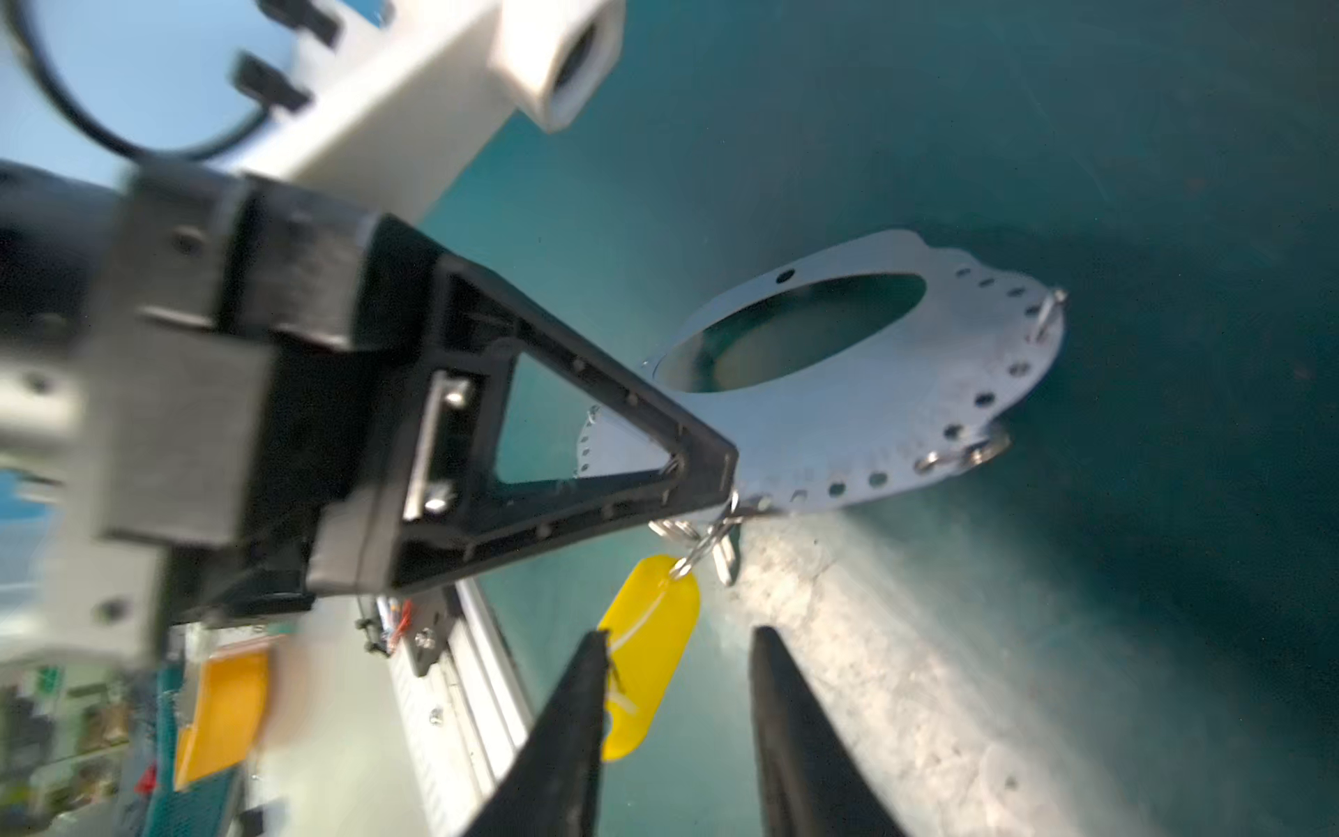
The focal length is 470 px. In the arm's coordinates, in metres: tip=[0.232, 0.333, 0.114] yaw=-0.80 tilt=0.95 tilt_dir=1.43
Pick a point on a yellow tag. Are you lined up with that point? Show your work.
Yellow tag: at (648, 620)
Spot straight below the gripper: (852, 581)
Error right in the picture ≈ -0.027 m
Error up in the picture ≈ -0.002 m
Picture right, in the arm's axes = (cos(yaw), sin(yaw)) = (cos(-0.80), sin(-0.80)) = (0.697, -0.717)
Picture up, in the arm's axes = (-sin(yaw), cos(yaw)) = (0.717, 0.697)
Move = error right × picture right + error up × picture up = -0.027 × (0.697, -0.717) + (-0.002) × (0.717, 0.697) = (-0.020, 0.018) m
Target = tip + move = (0.232, 0.333) + (-0.020, 0.018) = (0.212, 0.351) m
Length of the move = √((-0.020)² + 0.018²) = 0.027 m
Lined up (within 0.02 m)? 0.027 ≥ 0.02, so no
